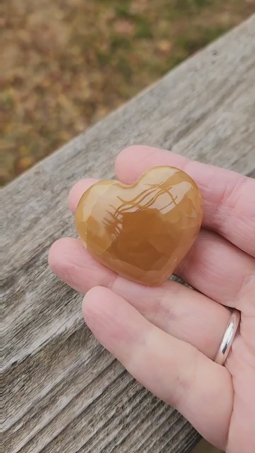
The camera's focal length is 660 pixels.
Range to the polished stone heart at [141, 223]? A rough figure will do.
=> 22 centimetres
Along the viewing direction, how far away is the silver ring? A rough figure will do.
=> 22 centimetres
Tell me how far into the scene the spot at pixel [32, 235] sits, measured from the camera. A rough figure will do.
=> 25 centimetres
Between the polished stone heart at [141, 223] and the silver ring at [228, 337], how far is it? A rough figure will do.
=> 5 centimetres
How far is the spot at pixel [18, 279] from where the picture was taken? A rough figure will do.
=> 24 centimetres
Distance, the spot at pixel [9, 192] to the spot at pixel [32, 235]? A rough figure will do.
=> 2 centimetres
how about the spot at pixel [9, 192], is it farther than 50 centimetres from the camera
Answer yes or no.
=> No
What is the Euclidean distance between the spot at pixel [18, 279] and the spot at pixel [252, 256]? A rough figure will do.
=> 9 centimetres
